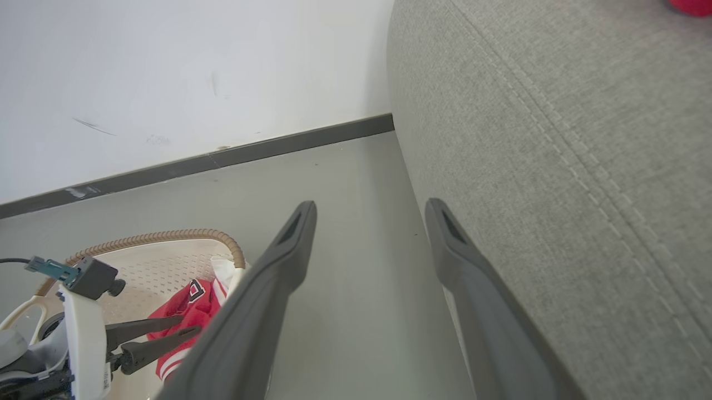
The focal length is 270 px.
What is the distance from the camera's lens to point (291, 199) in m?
0.51

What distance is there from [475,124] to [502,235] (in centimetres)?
6.2

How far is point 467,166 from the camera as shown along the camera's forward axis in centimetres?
16.0

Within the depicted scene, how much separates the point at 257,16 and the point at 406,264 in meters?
0.40

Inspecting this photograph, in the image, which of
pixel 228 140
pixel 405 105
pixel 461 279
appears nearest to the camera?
pixel 461 279

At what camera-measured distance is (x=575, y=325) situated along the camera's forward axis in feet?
0.32

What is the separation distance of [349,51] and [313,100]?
10.5 cm

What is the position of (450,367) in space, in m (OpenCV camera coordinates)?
(0.116, 0.207, 0.332)

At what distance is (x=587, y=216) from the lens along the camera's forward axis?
97 millimetres

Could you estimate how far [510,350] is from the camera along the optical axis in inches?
2.23

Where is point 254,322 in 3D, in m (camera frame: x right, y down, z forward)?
(-0.024, 0.029, 0.064)

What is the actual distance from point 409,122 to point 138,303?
0.48 m

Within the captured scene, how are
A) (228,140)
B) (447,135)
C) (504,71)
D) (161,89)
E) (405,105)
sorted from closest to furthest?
(504,71)
(447,135)
(405,105)
(161,89)
(228,140)

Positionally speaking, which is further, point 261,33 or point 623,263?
point 261,33

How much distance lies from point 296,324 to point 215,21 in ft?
1.41

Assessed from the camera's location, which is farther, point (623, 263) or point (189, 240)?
point (189, 240)

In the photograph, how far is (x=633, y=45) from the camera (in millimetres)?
102

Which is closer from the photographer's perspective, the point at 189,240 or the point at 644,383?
the point at 644,383

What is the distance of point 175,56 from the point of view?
1.272 ft

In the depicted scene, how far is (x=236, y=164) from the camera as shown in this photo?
1.909 feet

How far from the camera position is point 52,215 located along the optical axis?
1.987 feet

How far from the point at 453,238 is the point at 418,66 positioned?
184mm

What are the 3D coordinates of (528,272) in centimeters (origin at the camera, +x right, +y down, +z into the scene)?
(7.5, 3.2, 11.8)
